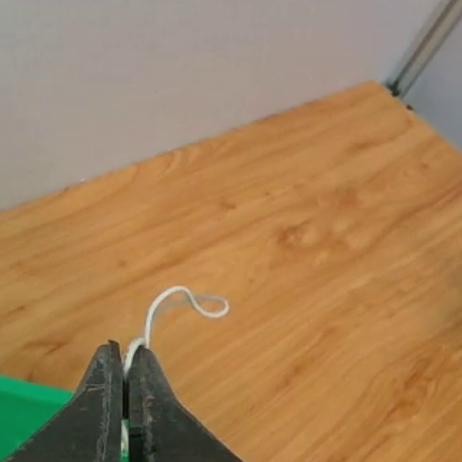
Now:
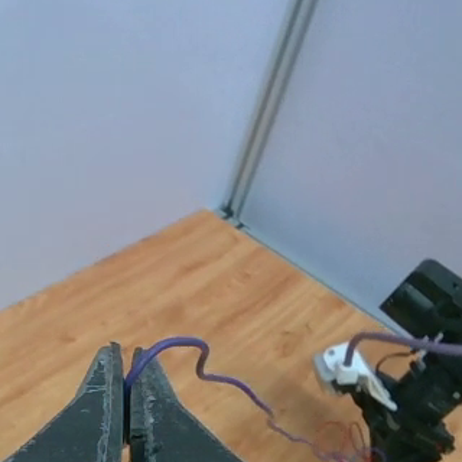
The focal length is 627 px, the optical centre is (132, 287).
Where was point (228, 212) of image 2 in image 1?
[394, 91]
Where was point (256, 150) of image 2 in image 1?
[454, 15]
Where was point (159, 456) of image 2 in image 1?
on the gripper
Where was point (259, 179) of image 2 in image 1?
[444, 53]
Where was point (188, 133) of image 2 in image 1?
out of view
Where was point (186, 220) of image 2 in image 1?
[353, 89]
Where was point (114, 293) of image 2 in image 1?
[277, 161]
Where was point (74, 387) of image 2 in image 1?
[238, 264]
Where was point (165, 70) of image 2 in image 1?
out of view
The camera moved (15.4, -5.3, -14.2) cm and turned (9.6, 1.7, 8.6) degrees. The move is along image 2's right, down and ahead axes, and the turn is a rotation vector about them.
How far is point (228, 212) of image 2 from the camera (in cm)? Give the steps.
In image 1: (394, 91)
Lens distortion: small
Without the rotation = (394, 91) rotated by (-9.6, -1.7, -8.6) degrees = (339, 170)
Disparity in x = 339 − 228 = 111 px
Pixels from centre = 339 − 132 = 207 px
Depth = (focal length × move right − pixels from centre × move ahead) ÷ disparity = (627 × 15.4 − 207 × (-14.2)) ÷ 111 = (9655.8 − (-2939.4)) ÷ 111 = 12595.2 ÷ 111 = 113.5 cm
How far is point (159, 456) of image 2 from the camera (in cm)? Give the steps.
In image 1: it moves with the camera, so can't triangulate
Depth ≈ 8.3 cm
